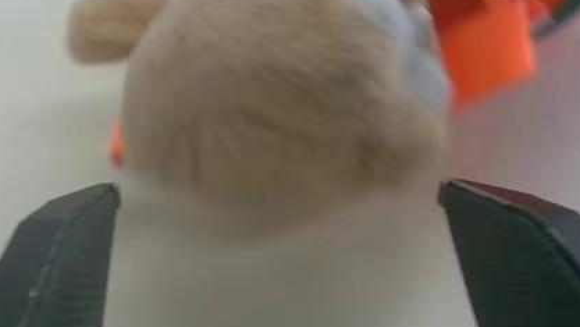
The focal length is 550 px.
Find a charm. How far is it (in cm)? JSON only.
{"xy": [281, 67], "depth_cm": 10.2}
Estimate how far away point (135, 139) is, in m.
0.119
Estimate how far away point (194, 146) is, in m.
0.111
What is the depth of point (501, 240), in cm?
8.1
